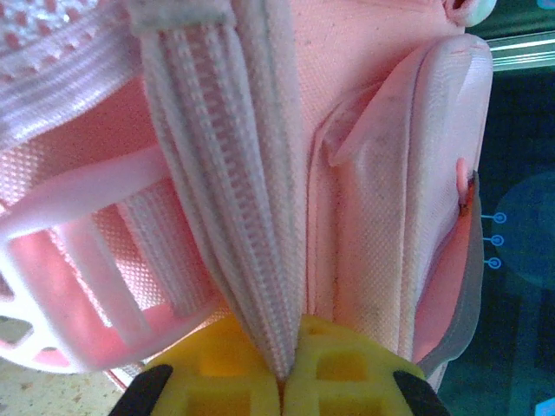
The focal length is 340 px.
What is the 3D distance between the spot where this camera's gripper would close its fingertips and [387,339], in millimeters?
30

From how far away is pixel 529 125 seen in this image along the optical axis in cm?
53.8

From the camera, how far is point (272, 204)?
62 mm

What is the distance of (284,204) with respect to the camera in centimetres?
6.3

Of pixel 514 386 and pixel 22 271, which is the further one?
pixel 514 386

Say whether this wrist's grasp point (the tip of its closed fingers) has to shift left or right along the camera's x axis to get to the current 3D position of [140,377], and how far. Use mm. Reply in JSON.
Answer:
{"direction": "left", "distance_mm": 26}

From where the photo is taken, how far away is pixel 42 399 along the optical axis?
0.363 ft

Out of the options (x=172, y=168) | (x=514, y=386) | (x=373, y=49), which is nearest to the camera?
(x=172, y=168)

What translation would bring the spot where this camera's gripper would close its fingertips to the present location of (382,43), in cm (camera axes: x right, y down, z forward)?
(3.5, -9.1, 2.2)

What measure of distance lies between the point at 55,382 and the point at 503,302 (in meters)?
0.603

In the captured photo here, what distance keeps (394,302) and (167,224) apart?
0.064m

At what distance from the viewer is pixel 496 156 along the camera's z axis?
1.828ft

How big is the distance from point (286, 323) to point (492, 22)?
2.048ft

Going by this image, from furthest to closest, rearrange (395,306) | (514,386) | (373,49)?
(514,386) > (373,49) > (395,306)

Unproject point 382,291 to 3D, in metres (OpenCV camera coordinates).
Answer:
(0.029, 0.023, 0.093)

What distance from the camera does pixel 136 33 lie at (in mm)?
47

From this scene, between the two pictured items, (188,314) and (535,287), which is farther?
(535,287)

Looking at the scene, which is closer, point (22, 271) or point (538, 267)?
point (22, 271)

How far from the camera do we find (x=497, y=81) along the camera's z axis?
0.567m

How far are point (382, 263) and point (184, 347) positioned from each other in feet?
0.181

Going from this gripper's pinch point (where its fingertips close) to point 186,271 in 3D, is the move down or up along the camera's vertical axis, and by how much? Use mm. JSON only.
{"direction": "up", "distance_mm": 21}

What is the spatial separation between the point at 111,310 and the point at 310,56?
81mm

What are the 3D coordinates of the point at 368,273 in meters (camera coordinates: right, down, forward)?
(0.026, 0.018, 0.094)

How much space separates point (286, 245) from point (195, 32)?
1.54 inches

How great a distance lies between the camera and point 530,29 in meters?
0.507

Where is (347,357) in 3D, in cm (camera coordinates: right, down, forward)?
(1.4, 3.1, 7.0)

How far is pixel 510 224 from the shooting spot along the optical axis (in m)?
0.534
